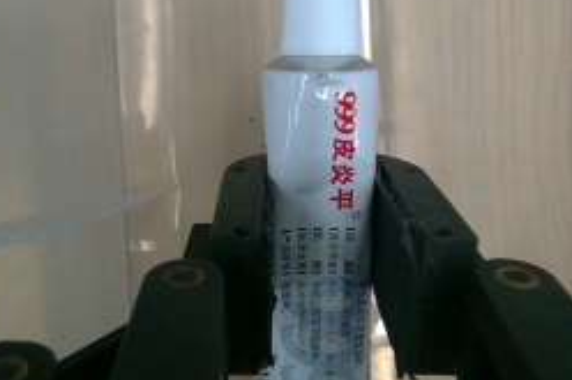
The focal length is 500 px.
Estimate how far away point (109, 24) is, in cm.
17.2
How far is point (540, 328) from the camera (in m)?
0.061
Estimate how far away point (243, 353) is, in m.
0.081
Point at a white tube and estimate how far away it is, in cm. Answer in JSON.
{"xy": [319, 79], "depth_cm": 8.6}
